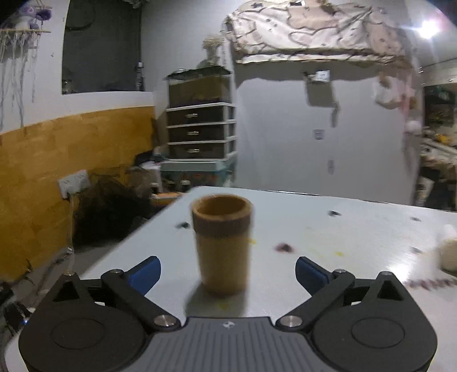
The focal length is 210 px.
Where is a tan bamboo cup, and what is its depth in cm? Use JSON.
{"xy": [221, 219], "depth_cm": 22.2}
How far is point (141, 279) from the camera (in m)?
0.109
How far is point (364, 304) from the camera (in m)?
0.061
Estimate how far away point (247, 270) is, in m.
0.274
